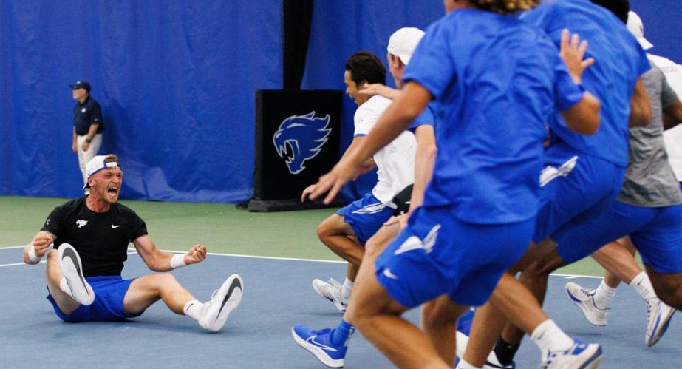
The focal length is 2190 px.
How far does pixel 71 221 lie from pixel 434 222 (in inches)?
226

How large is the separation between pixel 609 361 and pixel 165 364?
1.95m

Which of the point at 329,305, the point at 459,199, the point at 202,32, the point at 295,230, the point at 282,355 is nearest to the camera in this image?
the point at 459,199

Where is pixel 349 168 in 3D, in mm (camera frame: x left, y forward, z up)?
(-25, 6135, 43)

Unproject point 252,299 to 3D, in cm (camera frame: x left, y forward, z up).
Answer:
(53, 1318, -69)

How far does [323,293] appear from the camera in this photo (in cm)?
1233

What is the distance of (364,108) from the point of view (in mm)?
10621

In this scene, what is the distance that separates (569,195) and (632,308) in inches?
202

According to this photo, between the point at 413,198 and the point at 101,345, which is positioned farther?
the point at 101,345

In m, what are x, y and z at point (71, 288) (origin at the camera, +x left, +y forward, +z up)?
(1.35, 10.99, -0.52)

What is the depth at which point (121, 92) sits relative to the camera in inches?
1193

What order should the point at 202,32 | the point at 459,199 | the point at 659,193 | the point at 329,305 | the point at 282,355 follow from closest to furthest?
the point at 459,199, the point at 659,193, the point at 282,355, the point at 329,305, the point at 202,32

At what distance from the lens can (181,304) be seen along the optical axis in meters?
11.1

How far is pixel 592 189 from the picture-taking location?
7.15 m

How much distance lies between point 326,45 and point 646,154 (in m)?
19.1

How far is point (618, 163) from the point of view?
720cm

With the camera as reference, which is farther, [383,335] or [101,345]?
[101,345]

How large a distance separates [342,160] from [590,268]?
9638 mm

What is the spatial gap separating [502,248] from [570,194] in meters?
1.09

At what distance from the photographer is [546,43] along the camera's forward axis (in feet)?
20.8

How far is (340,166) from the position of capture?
617cm

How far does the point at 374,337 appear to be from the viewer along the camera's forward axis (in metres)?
6.60
